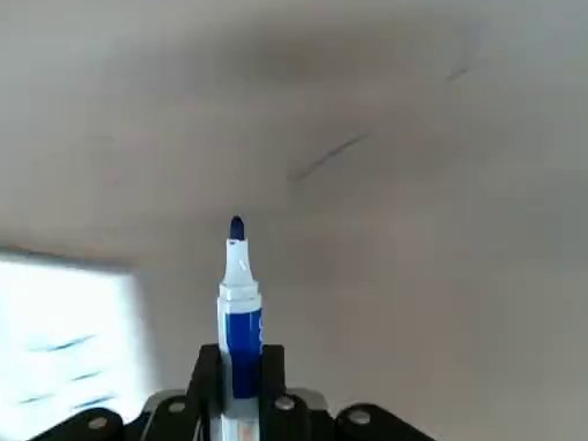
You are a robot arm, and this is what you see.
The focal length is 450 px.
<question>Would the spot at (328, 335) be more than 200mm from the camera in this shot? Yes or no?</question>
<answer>Yes</answer>
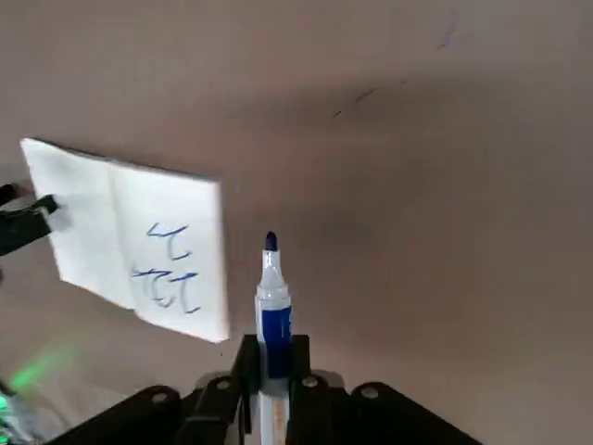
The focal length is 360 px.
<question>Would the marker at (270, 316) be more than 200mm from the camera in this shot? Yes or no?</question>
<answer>No</answer>
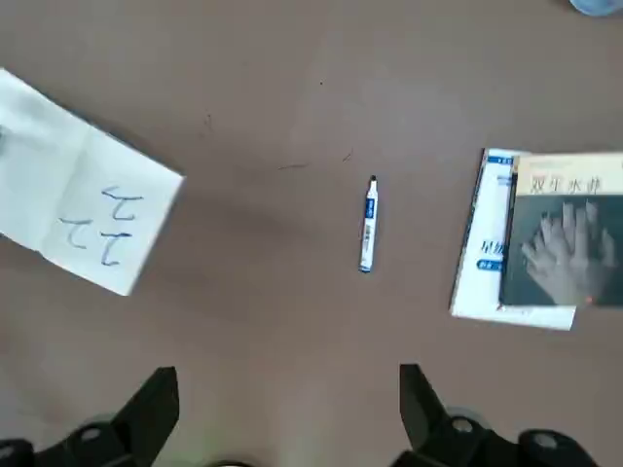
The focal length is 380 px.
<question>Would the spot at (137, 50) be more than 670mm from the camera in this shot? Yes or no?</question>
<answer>No</answer>
